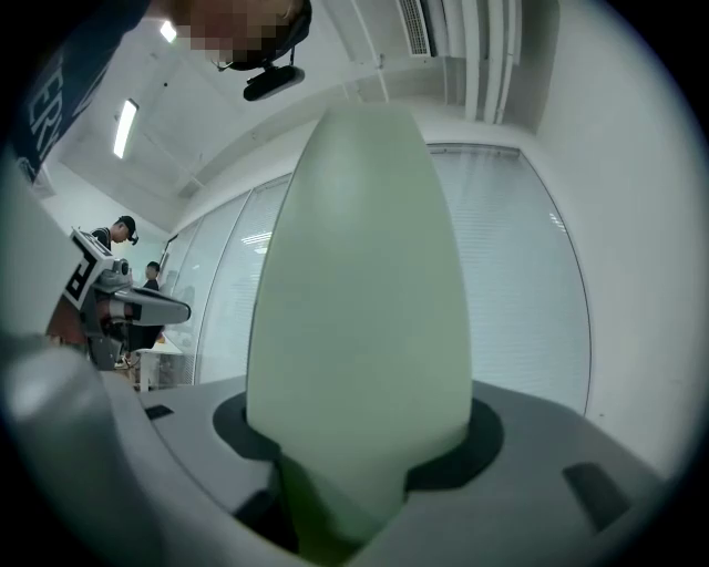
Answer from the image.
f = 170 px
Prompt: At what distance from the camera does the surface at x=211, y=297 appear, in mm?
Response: around 977 millimeters

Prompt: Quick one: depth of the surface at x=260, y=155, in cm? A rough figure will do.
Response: around 170 centimeters

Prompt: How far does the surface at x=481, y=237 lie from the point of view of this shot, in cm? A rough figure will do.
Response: around 59 centimeters

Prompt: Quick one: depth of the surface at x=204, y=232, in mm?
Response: around 1447 millimeters

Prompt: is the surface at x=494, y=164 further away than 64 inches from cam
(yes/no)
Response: no

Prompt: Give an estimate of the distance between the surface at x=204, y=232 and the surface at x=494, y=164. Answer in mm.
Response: around 2620 millimeters

